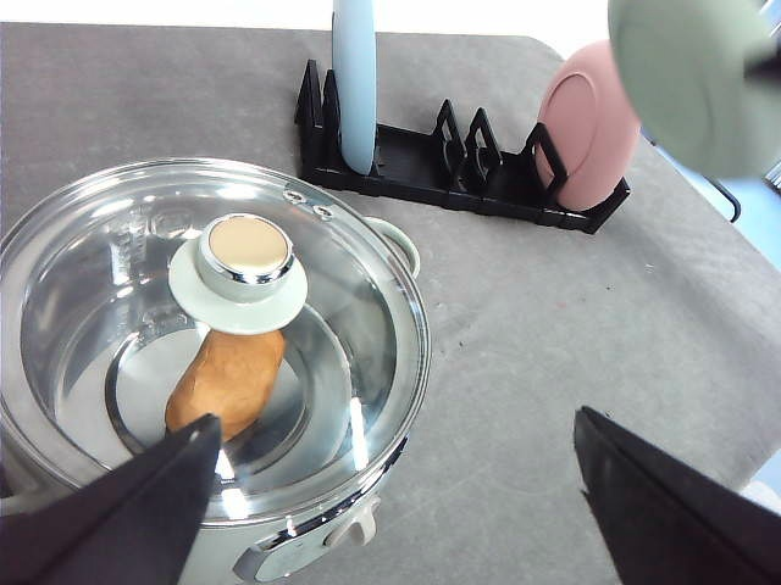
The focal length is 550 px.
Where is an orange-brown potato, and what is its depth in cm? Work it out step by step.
Position in the image: (228, 378)
Edge pixels: (193, 362), (265, 404)
Size in pixels = √((265 - 193)² + (404 - 362)²) = 83 px
True size ≈ 5.1 cm
Depth = focal length · true size / size in pixels = 550 · 5.1 / 83 = 33.8 cm
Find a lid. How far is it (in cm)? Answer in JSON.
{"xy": [101, 341], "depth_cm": 37.3}
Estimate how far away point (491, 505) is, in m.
0.46
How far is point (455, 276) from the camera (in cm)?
61.2
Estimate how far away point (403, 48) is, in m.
0.91
